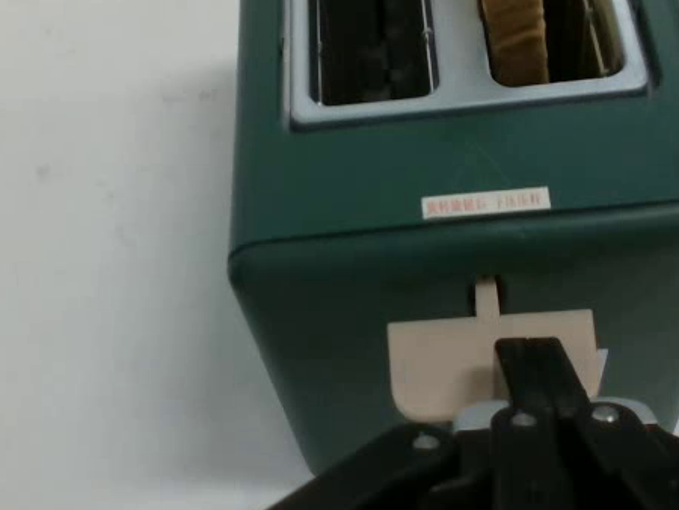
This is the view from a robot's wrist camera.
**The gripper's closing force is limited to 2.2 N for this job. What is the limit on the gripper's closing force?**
The closing force is limited to 2.2 N.

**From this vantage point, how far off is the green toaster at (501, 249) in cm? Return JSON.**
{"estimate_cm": 21.8}

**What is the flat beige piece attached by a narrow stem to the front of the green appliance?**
It is the toaster's lever.

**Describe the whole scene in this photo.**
A dark green toaster with a silver-grey frame around its two slots sits on a plain white surface. Something brown, likely bread, is in the right slot, and a black gripper reaches in from the bottom in front of a beige lever.

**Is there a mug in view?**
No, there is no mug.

